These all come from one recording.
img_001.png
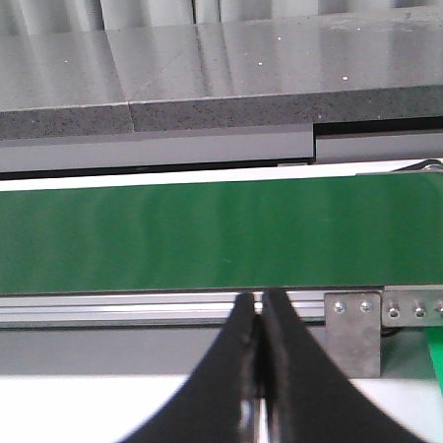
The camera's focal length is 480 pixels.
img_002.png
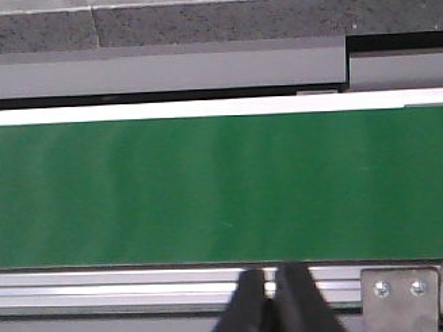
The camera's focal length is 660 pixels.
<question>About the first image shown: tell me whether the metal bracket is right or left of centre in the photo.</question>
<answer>right</answer>
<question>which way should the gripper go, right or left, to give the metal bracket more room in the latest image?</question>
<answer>left</answer>
